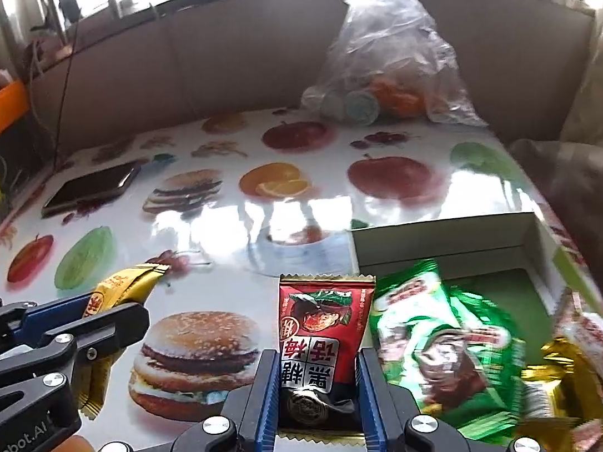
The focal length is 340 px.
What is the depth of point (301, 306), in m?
0.127
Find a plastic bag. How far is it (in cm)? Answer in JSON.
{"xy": [388, 62], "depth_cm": 34.1}
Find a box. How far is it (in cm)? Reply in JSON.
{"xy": [508, 257], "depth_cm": 23.3}
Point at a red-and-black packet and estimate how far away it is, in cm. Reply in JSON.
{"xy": [323, 313], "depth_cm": 12.3}
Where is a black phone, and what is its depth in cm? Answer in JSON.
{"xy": [104, 185], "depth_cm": 38.6}
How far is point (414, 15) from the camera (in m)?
0.289
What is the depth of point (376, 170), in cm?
33.5
